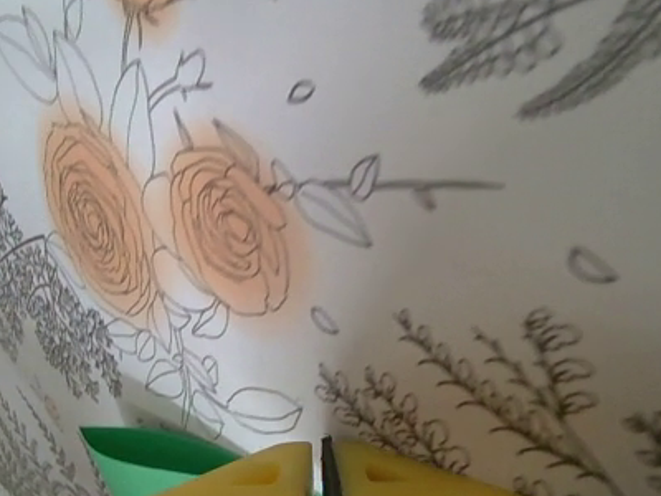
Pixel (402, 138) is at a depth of 6.5 cm.
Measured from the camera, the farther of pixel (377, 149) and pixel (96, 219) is pixel (96, 219).
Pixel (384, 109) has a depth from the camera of 6.6 cm.
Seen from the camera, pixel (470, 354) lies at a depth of 7.0 cm.
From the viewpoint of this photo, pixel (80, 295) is 14.1 cm away.
